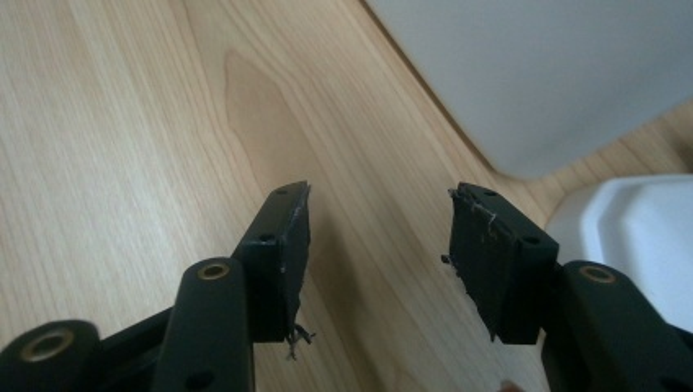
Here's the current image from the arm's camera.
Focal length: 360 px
The camera's distance to point [152, 170] comes out to 119 millimeters.
Of point [90, 347] and the bin wall at [554, 74], the more remote from the camera is the bin wall at [554, 74].
Measured from the camera, the farther of point [474, 273] and point [327, 170] is point [327, 170].
Point [151, 167] sits 119 millimeters from the camera.
From the lens, point [682, 218] is about 102 millimeters away.
Point [327, 252] is at a depth of 116 millimeters.
The Euclidean distance from the bin wall at [554, 74] to point [474, 273] measures 54 millimeters.
